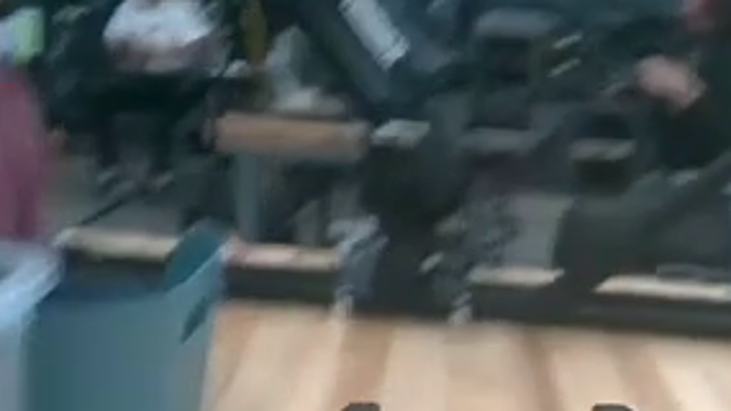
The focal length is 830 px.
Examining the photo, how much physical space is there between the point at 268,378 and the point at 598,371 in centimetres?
26.2

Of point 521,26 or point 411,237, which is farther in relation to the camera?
point 411,237

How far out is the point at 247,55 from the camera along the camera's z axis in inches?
167.53

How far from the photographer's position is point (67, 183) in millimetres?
4543

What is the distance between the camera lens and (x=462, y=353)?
0.673m

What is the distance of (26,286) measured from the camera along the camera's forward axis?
1.066 feet

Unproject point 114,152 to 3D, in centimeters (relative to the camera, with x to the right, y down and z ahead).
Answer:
(-129.8, -26.1, 445.6)

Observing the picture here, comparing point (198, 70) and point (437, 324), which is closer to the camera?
point (437, 324)

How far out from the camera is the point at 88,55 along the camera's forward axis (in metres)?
4.382

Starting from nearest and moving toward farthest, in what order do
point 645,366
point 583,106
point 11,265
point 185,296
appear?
point 11,265 < point 185,296 < point 583,106 < point 645,366

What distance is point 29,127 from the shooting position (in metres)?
0.488

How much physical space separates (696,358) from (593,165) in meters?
0.222

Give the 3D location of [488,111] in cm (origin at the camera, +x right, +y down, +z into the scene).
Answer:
(8.9, -6.6, 60.0)

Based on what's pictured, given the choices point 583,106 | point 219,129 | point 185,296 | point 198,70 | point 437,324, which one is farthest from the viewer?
point 198,70

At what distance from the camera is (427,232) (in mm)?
751

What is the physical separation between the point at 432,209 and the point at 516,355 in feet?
0.503

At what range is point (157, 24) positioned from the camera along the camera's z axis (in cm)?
425.7

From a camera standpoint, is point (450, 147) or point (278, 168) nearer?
point (450, 147)

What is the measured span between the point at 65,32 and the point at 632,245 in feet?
13.639

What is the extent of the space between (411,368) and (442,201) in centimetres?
16.5

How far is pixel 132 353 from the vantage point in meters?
0.400

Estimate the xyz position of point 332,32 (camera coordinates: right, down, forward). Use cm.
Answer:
(-2.9, -15.6, 78.5)

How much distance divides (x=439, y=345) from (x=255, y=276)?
8.21 inches
